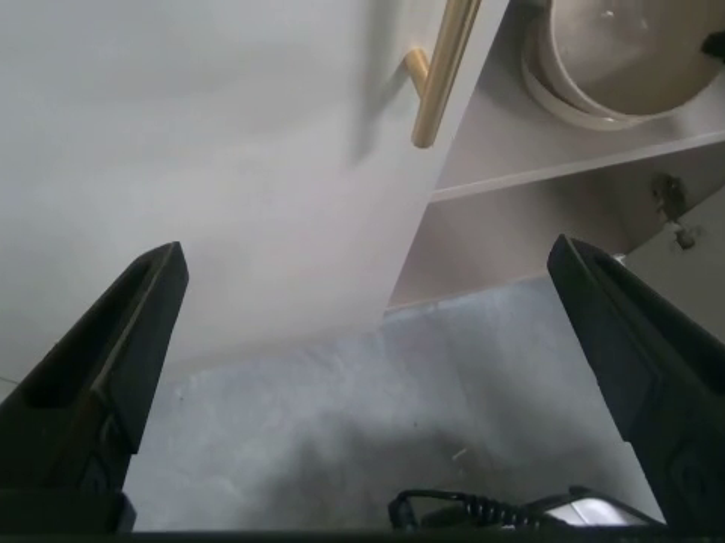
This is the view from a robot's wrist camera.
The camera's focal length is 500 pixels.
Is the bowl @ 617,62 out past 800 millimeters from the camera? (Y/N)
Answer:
N
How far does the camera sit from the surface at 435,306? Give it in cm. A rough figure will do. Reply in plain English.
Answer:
From the lens, the surface at 435,306 is about 78 centimeters away.
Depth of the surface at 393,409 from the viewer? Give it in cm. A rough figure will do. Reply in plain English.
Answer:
Looking through the camera, the surface at 393,409 is about 71 centimeters away.
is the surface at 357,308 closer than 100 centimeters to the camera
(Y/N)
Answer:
Y
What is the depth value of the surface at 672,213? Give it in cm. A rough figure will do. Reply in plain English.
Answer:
The range from the camera to the surface at 672,213 is 61 centimeters.
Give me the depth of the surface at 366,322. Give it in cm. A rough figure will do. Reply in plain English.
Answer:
From the lens, the surface at 366,322 is about 60 centimeters away.
